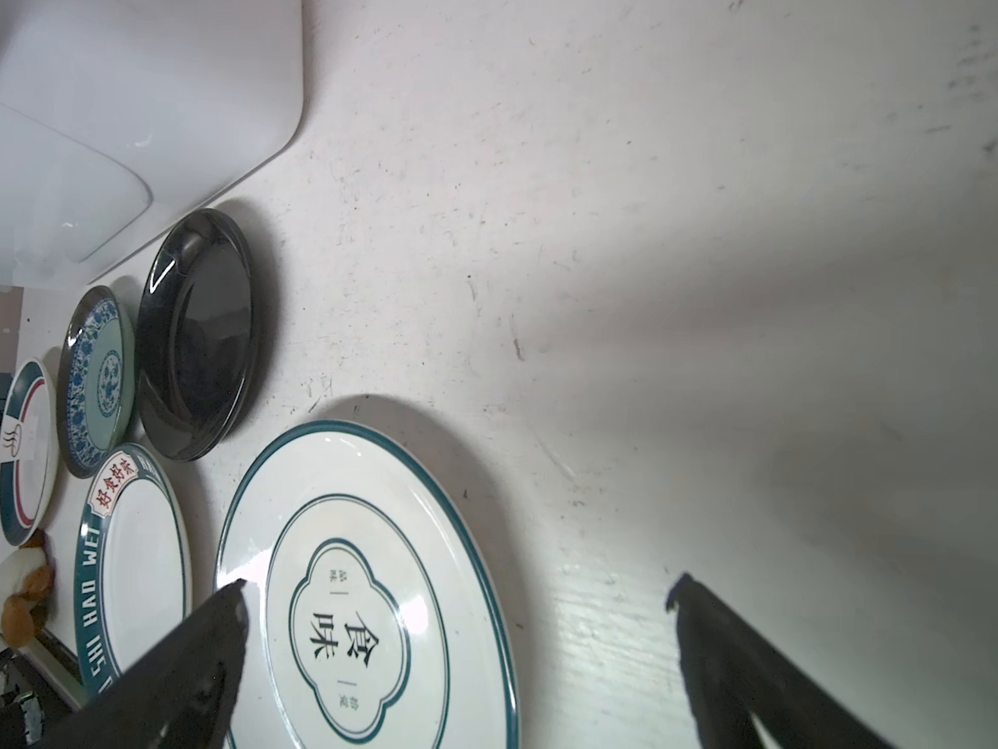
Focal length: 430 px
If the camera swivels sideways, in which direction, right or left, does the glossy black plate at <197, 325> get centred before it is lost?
Left.
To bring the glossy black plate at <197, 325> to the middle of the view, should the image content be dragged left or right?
Right.
